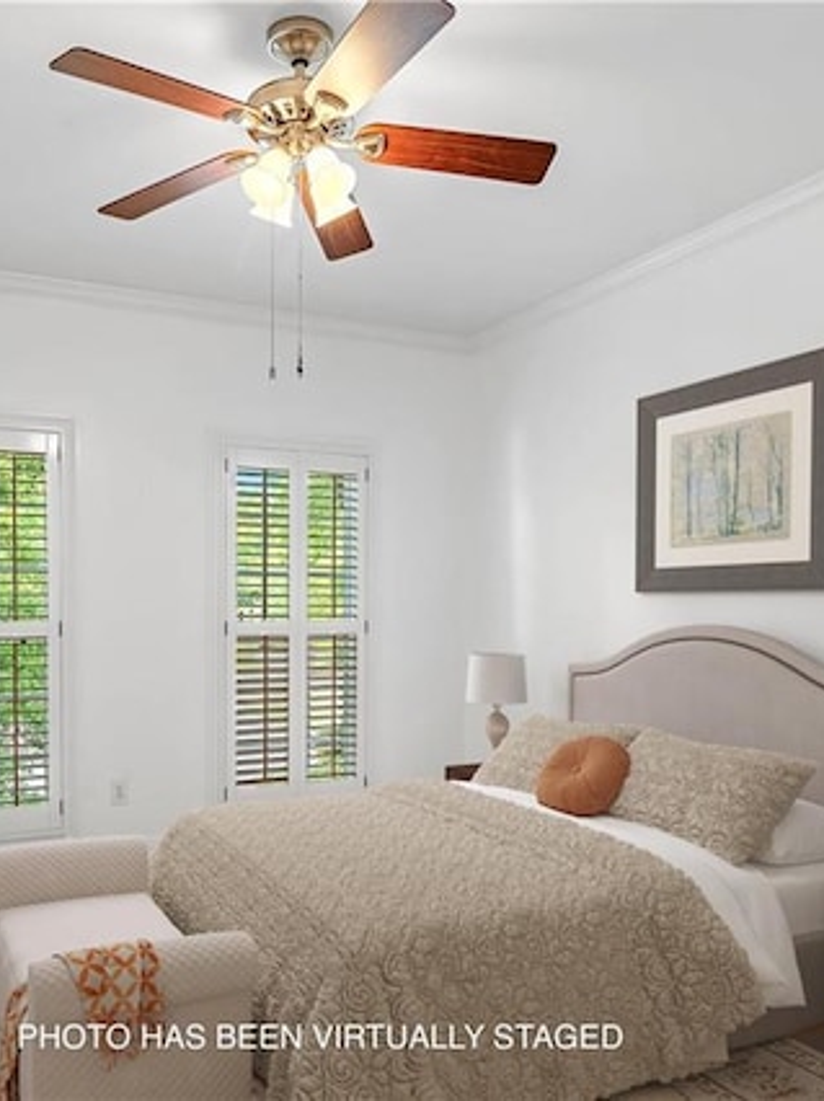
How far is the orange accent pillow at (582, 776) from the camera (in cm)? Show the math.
Edge pixels: (537, 776), (628, 776)
Actual size ≈ 31.7 cm
Size in pixels = 628 - 537 = 91 px
Focal length ≈ 1010 px
Distance from the camera = focal length * actual size / size in pixels = 1010 * 31.7 / 91 = 351.8 cm
